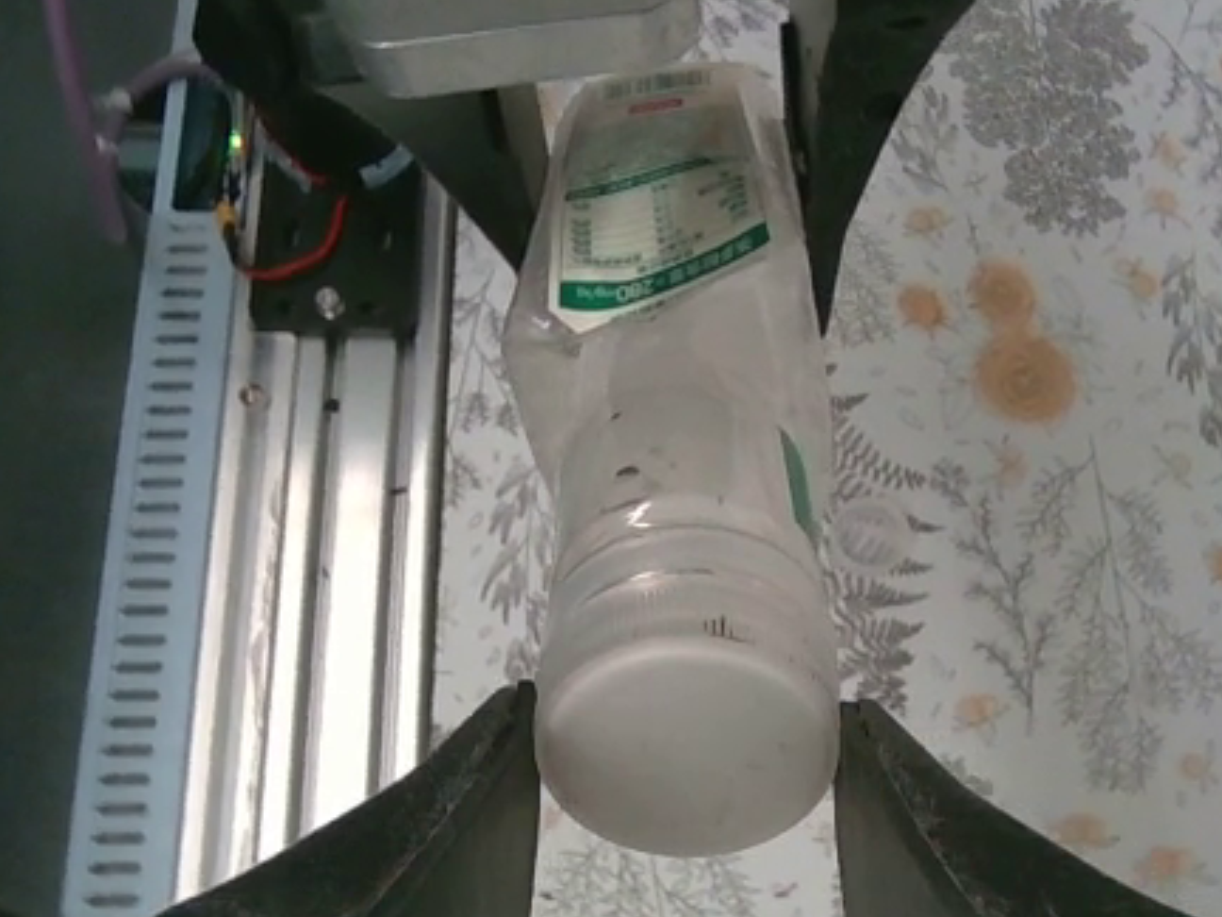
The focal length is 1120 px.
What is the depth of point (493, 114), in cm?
20.4
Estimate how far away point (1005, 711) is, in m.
0.455
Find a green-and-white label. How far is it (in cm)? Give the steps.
Location: (663, 210)
Endpoints: (560, 213), (754, 173)
Span in the image = √((754 - 560)² + (213 - 173)²) = 198 px
Real span ≈ 3.9 cm
Depth = focal length · real span / span in the image = 1120 · 3.9 / 198 = 22.1 cm
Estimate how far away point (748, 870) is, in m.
0.432
